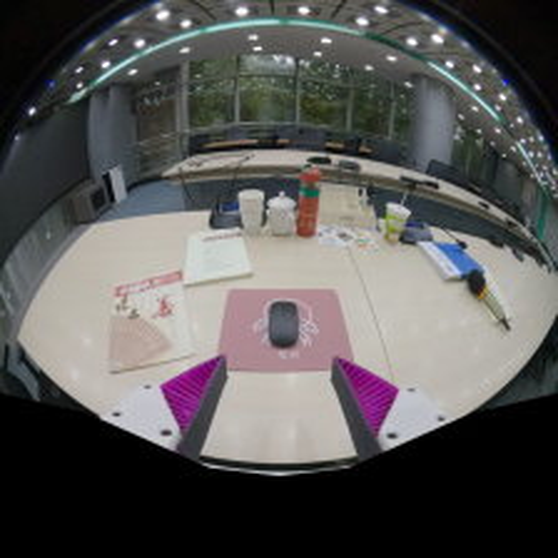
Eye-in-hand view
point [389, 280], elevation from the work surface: 0 inches.
